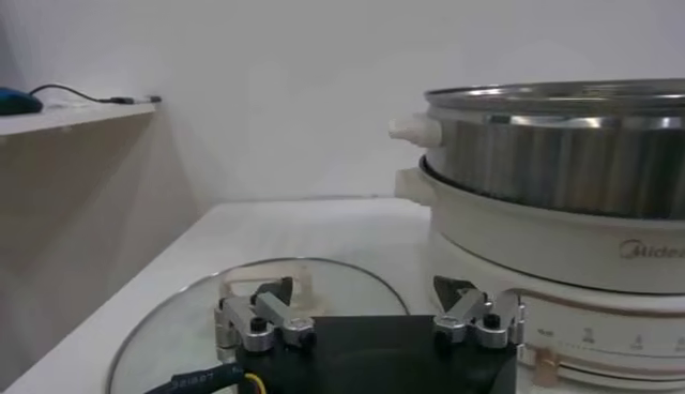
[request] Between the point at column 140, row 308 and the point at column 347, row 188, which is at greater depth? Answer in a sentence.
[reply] Out of the point at column 140, row 308 and the point at column 347, row 188, the one further from the camera is the point at column 347, row 188.
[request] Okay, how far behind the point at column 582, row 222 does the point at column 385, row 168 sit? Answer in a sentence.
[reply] From the viewpoint, the point at column 385, row 168 is farther than the point at column 582, row 222 by approximately 478 mm.
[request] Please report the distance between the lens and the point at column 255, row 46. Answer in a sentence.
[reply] Seen from the camera, the point at column 255, row 46 lies at a depth of 639 mm.
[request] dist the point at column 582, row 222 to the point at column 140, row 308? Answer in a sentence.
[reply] distance from the point at column 582, row 222 to the point at column 140, row 308 is roughly 445 mm
